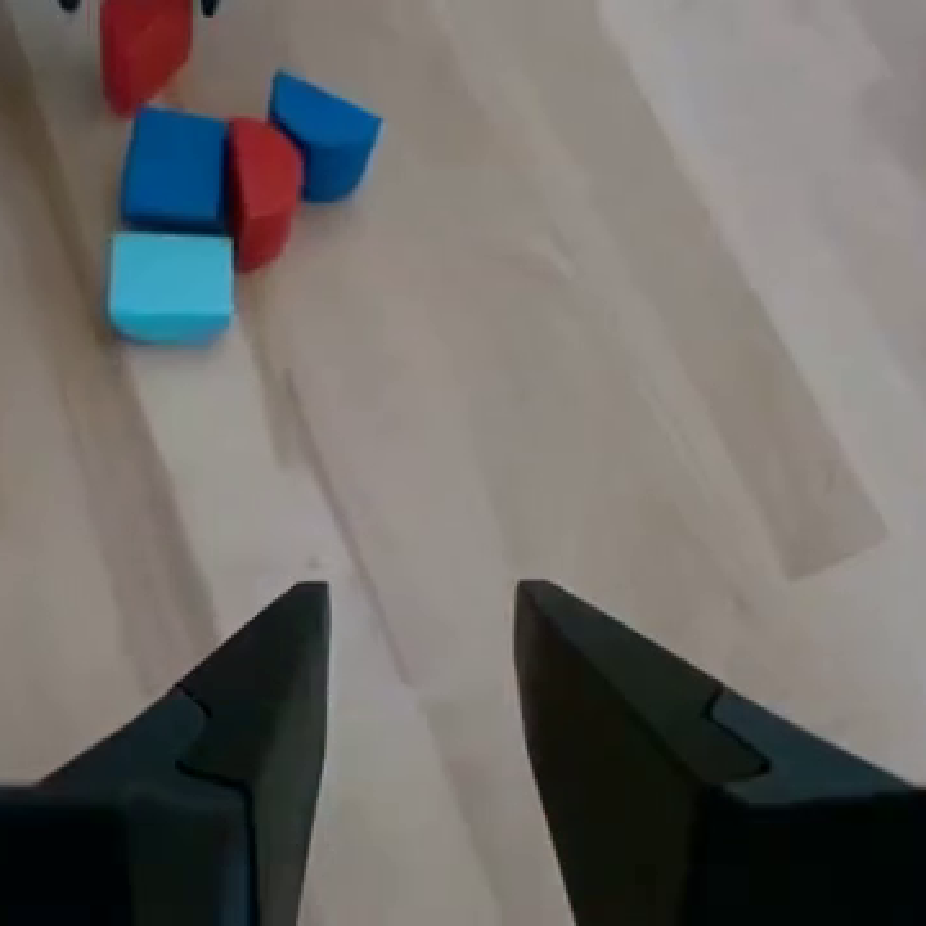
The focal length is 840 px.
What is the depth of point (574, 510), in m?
0.28
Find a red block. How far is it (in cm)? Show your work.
Pixel: (266, 158)
Edge pixels: (266, 122), (266, 263)
Apparent size = 263 - 122 = 141 px
Actual size: about 4.3 cm
Distance = focal length * actual size / apparent size = 840 * 4.3 / 141 = 25.6 cm
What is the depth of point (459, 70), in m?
0.33
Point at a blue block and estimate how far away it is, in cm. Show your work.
Pixel: (333, 129)
Edge pixels: (279, 128), (365, 169)
Apparent size = sqrt((365 - 279)^2 + (169 - 128)^2) = 95 px
Actual size: about 3.2 cm
Distance = focal length * actual size / apparent size = 840 * 3.2 / 95 = 28.3 cm
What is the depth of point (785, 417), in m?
0.31
